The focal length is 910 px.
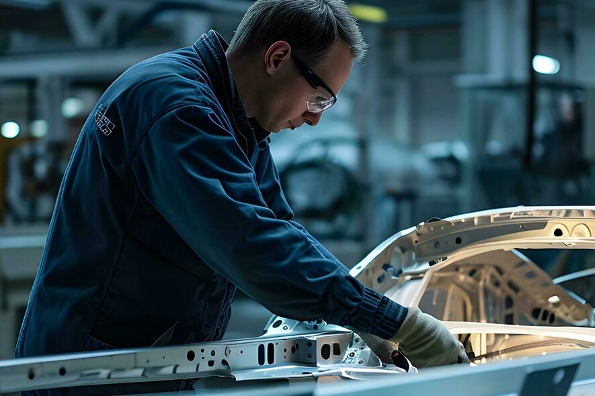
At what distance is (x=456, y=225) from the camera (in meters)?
2.62

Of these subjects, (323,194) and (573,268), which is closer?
(573,268)

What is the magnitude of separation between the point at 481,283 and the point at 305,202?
21.2 feet

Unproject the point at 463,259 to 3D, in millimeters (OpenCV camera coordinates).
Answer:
(522, 193, 2850)

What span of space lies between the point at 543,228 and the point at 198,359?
1.07 m

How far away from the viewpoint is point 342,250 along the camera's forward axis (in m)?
8.60

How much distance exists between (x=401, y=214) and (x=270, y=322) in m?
7.55

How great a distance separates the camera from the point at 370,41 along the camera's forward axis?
12.4 meters

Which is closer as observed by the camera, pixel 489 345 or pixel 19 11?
pixel 489 345

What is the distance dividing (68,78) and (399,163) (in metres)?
5.10

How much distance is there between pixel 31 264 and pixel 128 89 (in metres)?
4.52

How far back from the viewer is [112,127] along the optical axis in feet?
5.93

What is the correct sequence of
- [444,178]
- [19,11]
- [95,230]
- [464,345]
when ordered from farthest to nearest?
[19,11] → [444,178] → [464,345] → [95,230]

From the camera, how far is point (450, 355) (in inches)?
75.7

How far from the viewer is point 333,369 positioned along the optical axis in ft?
7.43

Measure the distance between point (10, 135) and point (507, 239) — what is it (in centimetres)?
606

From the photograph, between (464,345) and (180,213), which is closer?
(180,213)

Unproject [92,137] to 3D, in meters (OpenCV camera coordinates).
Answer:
(-0.41, -0.12, 1.86)

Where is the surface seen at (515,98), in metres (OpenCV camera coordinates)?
(2.26, -1.04, 9.42)

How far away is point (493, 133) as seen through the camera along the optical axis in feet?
31.0

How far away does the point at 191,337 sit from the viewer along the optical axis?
2.05m

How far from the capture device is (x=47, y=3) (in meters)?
9.93

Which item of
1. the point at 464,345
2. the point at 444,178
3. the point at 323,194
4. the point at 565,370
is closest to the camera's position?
the point at 565,370
